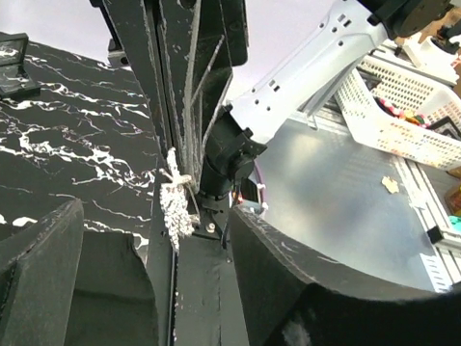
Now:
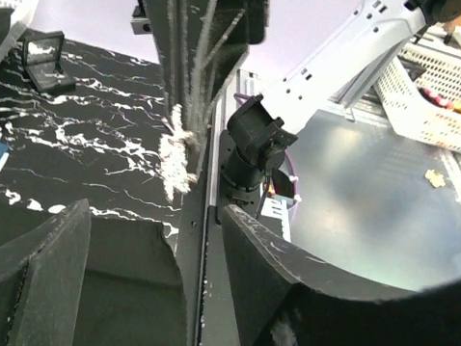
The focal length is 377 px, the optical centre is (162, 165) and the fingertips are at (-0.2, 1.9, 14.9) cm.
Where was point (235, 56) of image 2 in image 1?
[221, 81]
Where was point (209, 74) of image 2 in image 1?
[198, 106]
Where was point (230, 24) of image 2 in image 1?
[213, 54]
